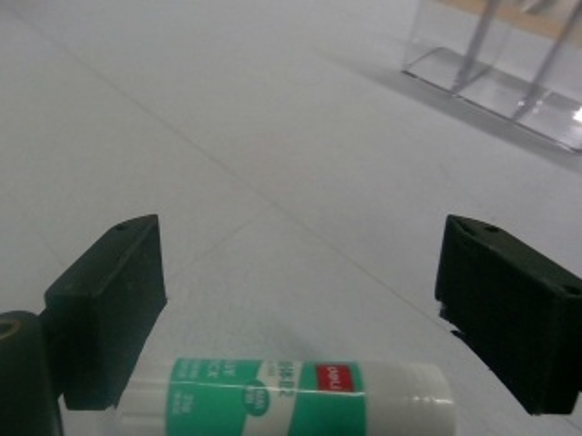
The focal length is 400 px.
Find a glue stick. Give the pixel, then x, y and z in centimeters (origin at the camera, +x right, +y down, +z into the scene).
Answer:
(290, 398), at (0.0, 5.1, 11.1)

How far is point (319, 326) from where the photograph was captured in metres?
0.156

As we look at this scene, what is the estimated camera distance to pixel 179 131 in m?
0.229

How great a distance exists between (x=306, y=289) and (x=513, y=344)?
0.095 metres

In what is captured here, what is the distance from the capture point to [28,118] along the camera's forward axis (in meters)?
0.231

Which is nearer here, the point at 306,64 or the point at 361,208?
the point at 361,208

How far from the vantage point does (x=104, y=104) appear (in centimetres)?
24.4

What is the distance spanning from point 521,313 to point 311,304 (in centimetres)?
9.4

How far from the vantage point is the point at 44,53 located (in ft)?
0.931

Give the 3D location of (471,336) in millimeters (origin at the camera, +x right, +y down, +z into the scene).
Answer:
(40, 27, 91)

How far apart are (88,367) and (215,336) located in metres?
0.086

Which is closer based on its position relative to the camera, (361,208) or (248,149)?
(361,208)

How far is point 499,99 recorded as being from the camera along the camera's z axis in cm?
25.0

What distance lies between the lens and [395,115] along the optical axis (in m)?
0.253

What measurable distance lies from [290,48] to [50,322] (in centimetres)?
28.6

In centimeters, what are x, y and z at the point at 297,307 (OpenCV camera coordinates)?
(0.2, 3.6, 16.0)

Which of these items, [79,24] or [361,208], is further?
[79,24]

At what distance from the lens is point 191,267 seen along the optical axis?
0.553 ft
